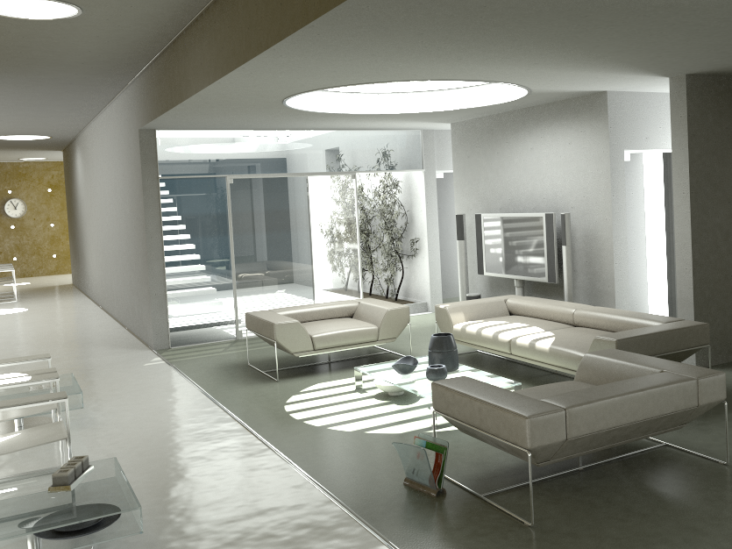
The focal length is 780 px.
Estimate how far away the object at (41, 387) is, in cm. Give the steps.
Opposite edges: (28, 387), (58, 387)
True span ≈ 24.3 cm
Span in the image = 58 - 28 = 30 px
Depth = focal length · true span / span in the image = 780 · 24.3 / 30 = 631.8 cm
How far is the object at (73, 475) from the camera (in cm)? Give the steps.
Opposite edges: (48, 491), (88, 457)
True span ≈ 28.0 cm
Span in the image = √((88 - 48)² + (491 - 457)²) = 52 px
Depth = focal length · true span / span in the image = 780 · 28.0 / 52 = 420.0 cm
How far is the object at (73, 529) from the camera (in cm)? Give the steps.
Opposite edges: (35, 536), (121, 515)
True span ≈ 43.2 cm
Span in the image = √((121 - 35)² + (536 - 515)²) = 89 px
Depth = focal length · true span / span in the image = 780 · 43.2 / 89 = 378.6 cm
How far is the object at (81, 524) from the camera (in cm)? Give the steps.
Opposite edges: (52, 530), (103, 520)
True span ≈ 25.4 cm
Span in the image = √((103 - 52)² + (530 - 520)²) = 52 px
Depth = focal length · true span / span in the image = 780 · 25.4 / 52 = 381.0 cm
